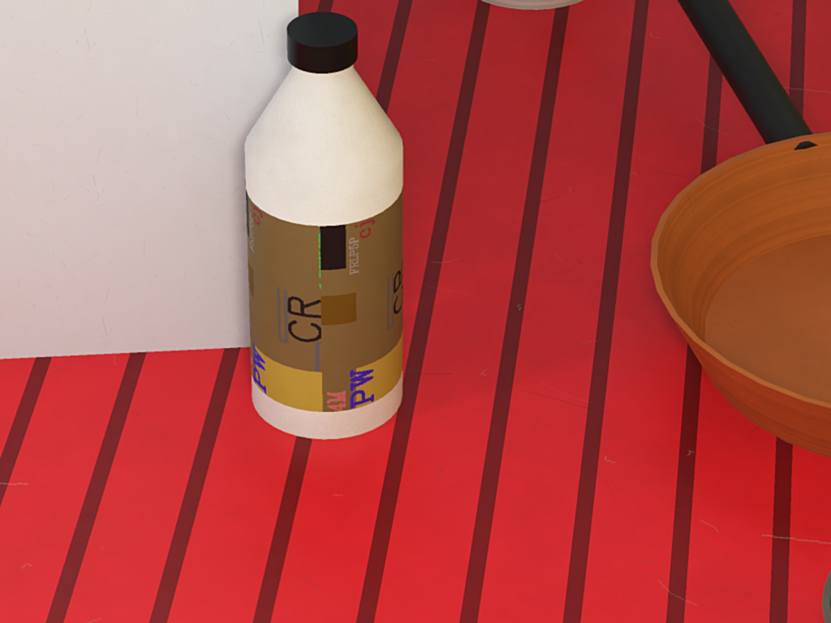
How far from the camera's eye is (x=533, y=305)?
1.574 meters

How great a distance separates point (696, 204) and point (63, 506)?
0.341 metres

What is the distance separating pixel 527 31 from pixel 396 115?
0.112m

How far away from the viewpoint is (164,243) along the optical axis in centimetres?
150.8

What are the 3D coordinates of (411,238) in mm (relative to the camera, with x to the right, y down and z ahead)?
(-2, -36, 1621)

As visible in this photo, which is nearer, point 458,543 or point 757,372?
point 458,543

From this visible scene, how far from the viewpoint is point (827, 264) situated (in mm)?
1596

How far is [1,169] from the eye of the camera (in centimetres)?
147.8

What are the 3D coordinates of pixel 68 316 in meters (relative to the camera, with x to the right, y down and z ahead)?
(-0.159, 0.002, 1.526)

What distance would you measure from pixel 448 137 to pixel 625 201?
0.346 ft

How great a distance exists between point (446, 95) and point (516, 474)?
32.4cm

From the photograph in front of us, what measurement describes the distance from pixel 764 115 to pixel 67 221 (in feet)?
1.171

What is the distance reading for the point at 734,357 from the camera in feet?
5.028

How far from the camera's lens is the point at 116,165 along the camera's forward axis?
148.3 cm

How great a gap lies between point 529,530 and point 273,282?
0.506 feet

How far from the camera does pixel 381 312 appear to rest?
4.793 ft

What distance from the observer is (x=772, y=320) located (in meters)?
1.557

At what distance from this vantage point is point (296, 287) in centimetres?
144.2

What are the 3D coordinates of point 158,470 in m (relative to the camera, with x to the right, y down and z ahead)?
(-0.113, 0.070, 1.467)
